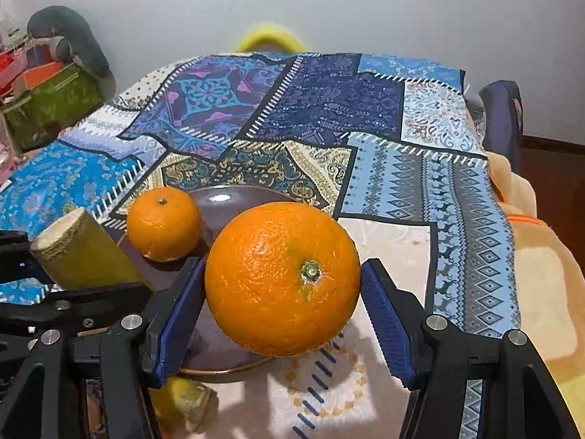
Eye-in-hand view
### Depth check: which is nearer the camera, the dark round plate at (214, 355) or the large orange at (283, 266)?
Closer: the large orange

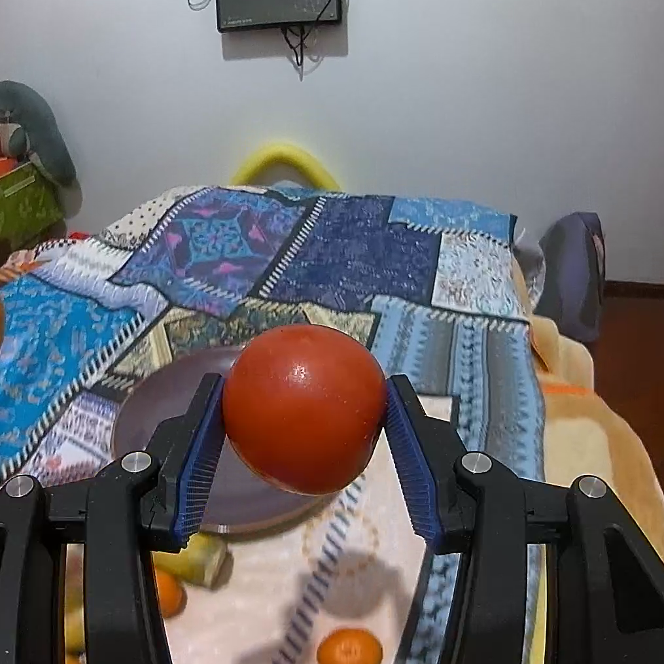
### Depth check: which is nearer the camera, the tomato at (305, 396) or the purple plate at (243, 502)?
Closer: the tomato

